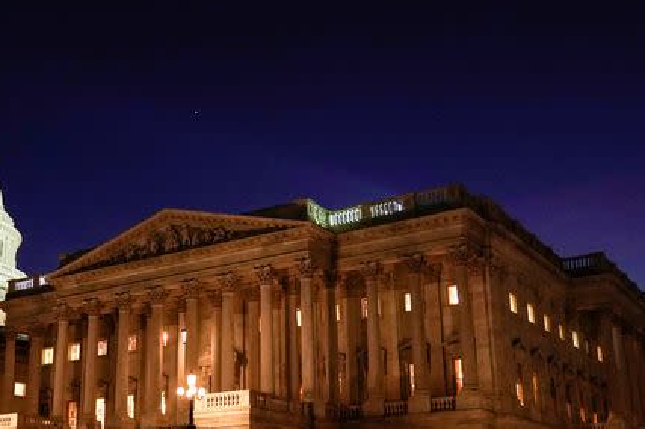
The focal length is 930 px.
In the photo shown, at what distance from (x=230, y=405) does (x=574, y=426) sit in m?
28.6

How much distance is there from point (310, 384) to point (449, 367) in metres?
8.17

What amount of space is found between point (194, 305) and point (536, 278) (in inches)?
930

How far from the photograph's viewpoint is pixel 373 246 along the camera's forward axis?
58489 mm

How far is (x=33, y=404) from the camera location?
6694cm

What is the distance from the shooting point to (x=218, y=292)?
200ft

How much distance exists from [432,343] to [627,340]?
2505cm

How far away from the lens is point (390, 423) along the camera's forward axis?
176 ft

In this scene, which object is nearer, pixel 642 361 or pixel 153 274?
pixel 153 274

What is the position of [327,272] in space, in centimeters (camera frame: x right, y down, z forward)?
(26, 368, 5882)

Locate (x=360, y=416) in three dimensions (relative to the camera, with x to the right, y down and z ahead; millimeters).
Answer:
(2220, 11888, 54817)

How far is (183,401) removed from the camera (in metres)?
59.6

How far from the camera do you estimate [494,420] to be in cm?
5273

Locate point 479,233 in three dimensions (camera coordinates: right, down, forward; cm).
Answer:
(931, 118, 5701)

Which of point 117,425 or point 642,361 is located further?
point 642,361

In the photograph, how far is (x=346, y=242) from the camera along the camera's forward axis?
59.5m

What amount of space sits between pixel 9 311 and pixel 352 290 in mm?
30534

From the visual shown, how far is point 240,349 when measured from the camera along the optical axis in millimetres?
59738

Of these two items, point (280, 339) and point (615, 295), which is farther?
point (615, 295)

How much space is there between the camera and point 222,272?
6056 cm

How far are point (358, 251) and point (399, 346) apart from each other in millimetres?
6496
